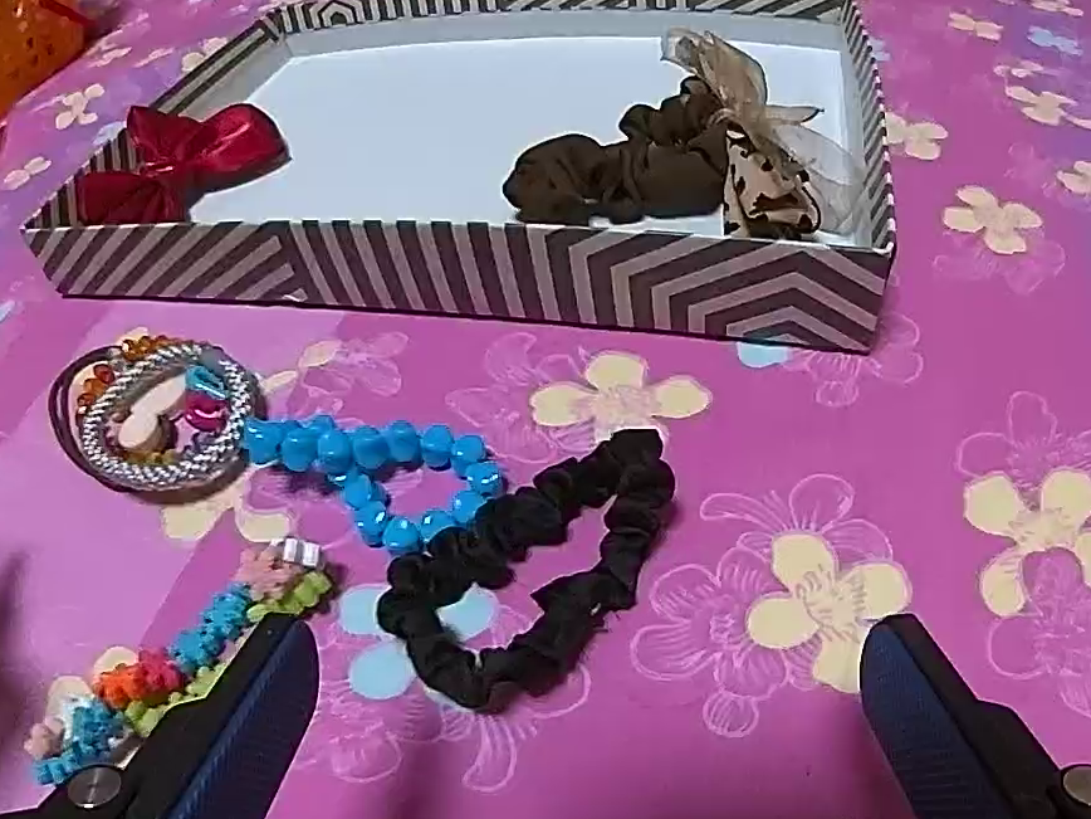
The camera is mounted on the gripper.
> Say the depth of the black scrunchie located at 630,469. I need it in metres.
0.171
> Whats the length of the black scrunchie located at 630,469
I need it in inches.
2.6
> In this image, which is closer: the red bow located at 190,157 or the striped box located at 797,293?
striped box
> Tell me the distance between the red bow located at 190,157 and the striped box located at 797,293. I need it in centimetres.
27.3
